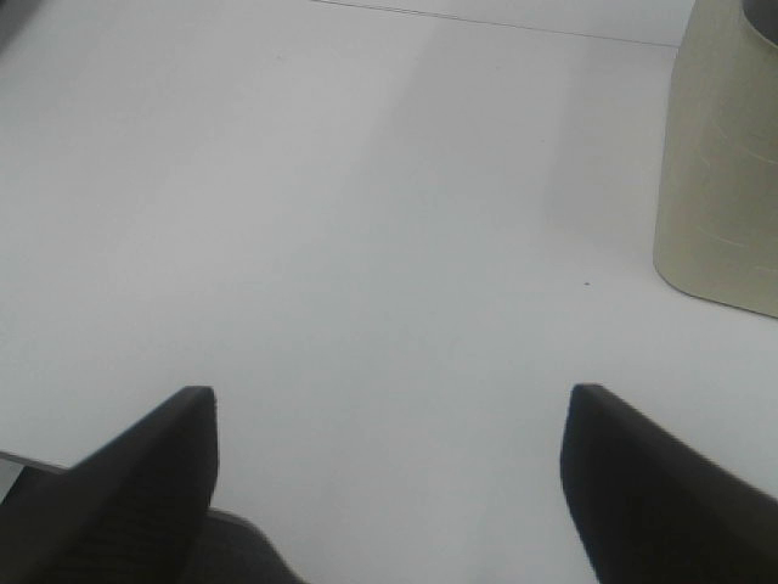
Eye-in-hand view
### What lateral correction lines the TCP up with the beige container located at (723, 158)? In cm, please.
Right 20.6cm.

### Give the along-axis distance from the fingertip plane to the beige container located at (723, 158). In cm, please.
26.3cm.

